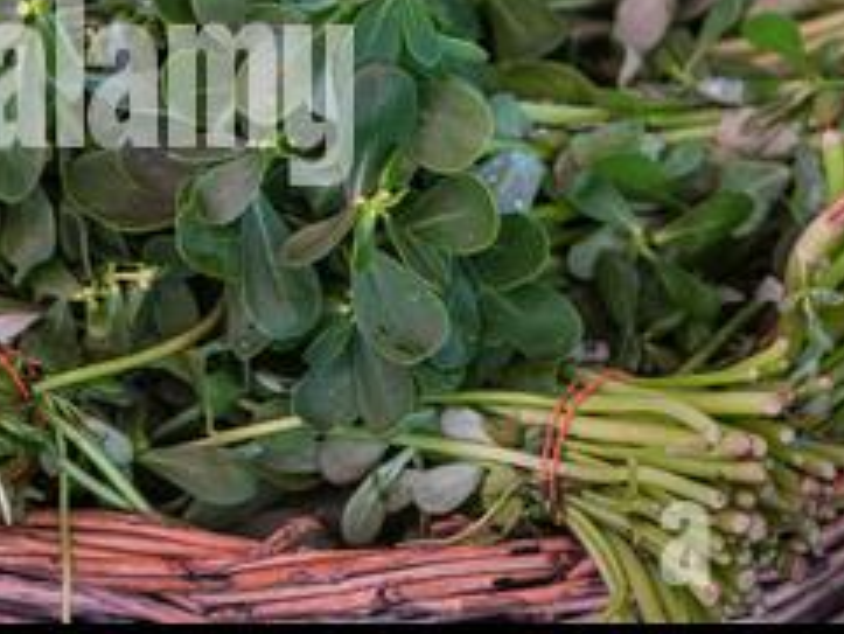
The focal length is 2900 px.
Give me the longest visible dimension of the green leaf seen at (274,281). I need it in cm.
3.5 cm

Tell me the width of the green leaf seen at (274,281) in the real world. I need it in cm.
2.2 cm

